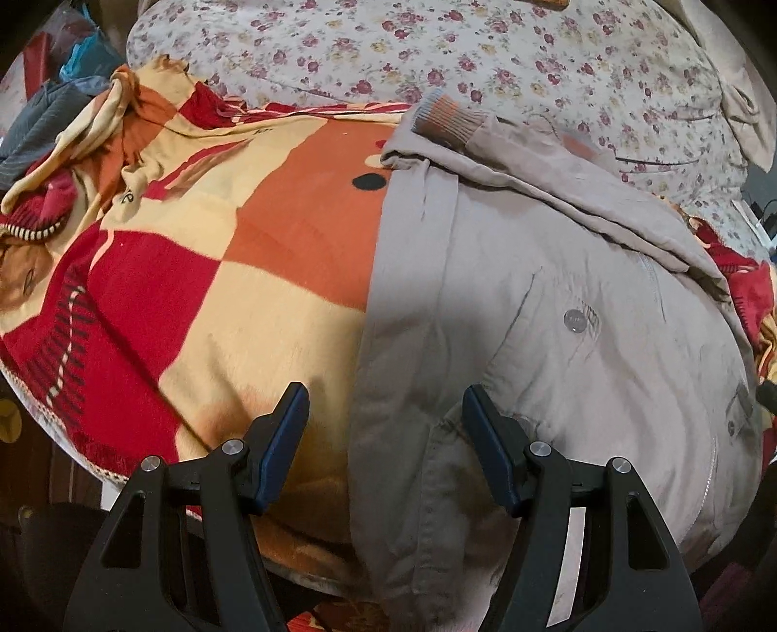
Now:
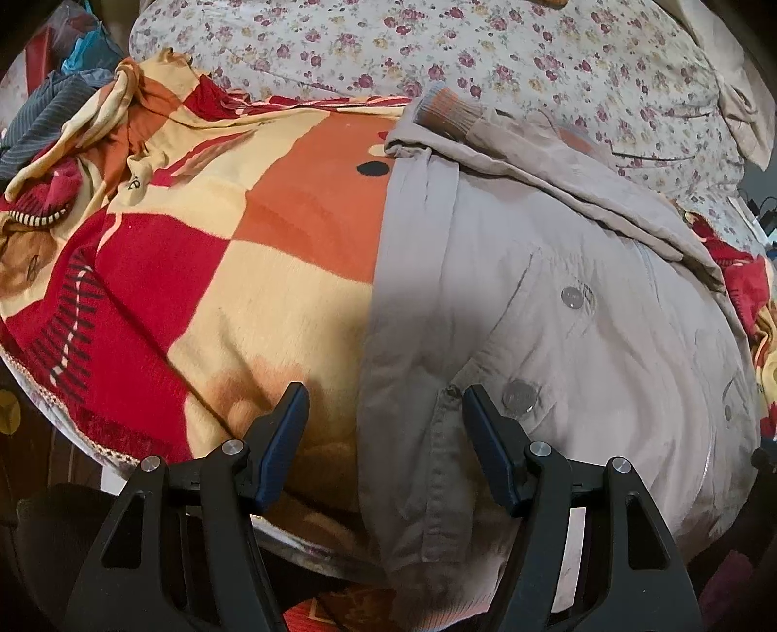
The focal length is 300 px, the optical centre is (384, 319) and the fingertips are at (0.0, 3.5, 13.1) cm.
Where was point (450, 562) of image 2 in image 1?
[441, 593]
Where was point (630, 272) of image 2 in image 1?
[635, 289]
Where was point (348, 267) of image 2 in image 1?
[341, 291]
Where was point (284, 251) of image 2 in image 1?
[275, 273]
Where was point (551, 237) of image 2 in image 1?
[554, 254]
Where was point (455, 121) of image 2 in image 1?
[454, 130]
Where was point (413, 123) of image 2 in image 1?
[411, 132]
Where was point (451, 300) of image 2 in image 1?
[447, 327]
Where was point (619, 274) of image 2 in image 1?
[624, 292]
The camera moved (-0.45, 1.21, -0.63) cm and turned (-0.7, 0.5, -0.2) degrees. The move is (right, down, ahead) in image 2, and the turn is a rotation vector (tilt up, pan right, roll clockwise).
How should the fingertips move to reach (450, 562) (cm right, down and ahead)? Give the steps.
Match in image 1: (441, 593)
Lens distortion: too large to triangulate
Depth ≈ 8.6 cm
Right of the camera ≈ 2.5 cm
Down from the camera ≈ 9.4 cm
Offset = (right, down, depth) - fingertips = (2.5, 9.4, 8.6) - (0.0, 3.5, 13.1) = (2.5, 5.9, -4.5) cm
Between the fingers? no
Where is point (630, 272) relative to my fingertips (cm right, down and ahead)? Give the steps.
Match in image 1: (635, 289)
Lens distortion: too large to triangulate
Depth ≈ 15.6 cm
Right of the camera ≈ 17.2 cm
Down from the camera ≈ -3.2 cm
Offset = (right, down, depth) - fingertips = (17.2, -3.2, 15.6) - (0.0, 3.5, 13.1) = (17.2, -6.7, 2.5) cm
Between the fingers? no
